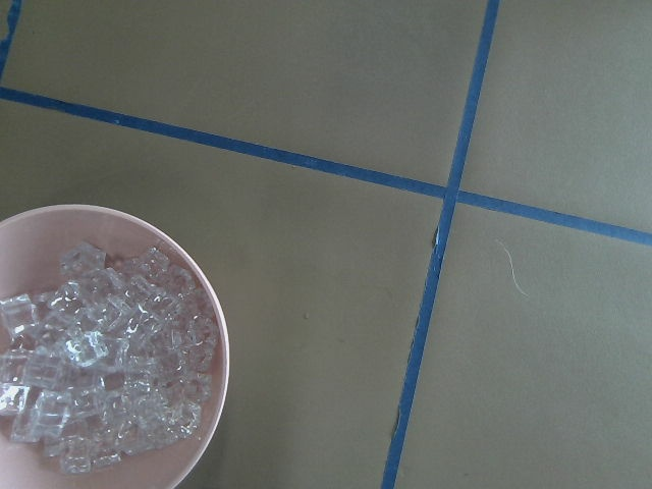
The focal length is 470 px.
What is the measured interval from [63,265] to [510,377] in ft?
1.196

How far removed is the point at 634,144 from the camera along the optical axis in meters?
0.400

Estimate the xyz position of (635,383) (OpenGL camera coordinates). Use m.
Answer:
(0.255, -0.116, -0.388)

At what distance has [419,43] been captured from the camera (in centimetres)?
40.6

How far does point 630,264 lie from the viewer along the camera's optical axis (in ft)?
1.293

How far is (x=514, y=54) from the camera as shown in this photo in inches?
15.97

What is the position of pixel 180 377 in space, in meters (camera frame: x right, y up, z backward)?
(-0.109, -0.100, -0.352)

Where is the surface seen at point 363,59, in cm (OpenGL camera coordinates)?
(3.1, 15.8, -40.5)

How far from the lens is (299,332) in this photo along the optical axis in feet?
1.283

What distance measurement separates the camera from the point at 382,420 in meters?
0.386

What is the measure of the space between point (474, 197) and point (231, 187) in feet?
0.673

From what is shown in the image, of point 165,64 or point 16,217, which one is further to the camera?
point 165,64

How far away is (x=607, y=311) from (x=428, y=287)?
151 millimetres

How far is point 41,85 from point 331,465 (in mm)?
405

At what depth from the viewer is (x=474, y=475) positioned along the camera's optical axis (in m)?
0.384

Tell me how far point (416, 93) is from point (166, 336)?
283mm

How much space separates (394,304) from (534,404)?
141mm

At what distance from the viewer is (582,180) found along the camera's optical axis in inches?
15.69

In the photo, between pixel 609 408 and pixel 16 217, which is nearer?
pixel 16 217

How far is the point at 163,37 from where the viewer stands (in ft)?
1.336

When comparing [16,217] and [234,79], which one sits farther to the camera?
[234,79]
